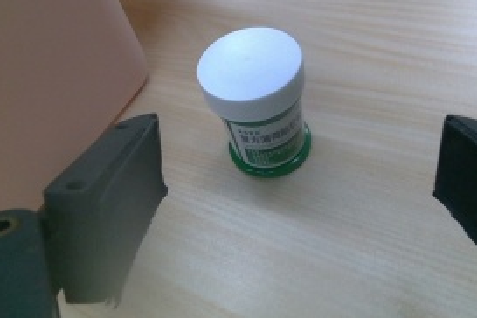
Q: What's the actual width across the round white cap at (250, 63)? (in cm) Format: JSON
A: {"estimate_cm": 3.8}
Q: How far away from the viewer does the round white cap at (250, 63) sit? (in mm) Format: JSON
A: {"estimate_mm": 140}
